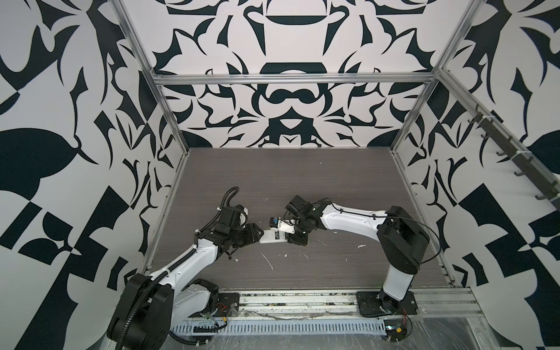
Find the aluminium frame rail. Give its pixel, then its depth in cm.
(299, 79), 93.5 cm
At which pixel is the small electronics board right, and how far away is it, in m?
(396, 330), 0.717 m
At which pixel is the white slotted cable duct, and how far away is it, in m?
(365, 325), 0.723 m
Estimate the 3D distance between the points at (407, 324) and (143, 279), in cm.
79.0
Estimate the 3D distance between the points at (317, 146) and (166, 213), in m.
0.853
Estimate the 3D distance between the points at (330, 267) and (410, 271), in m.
0.394
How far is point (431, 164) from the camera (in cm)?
98.8
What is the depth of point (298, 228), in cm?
76.5
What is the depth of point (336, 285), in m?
0.801
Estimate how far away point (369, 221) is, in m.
0.525
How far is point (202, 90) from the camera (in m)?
1.001
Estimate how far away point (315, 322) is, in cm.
72.8
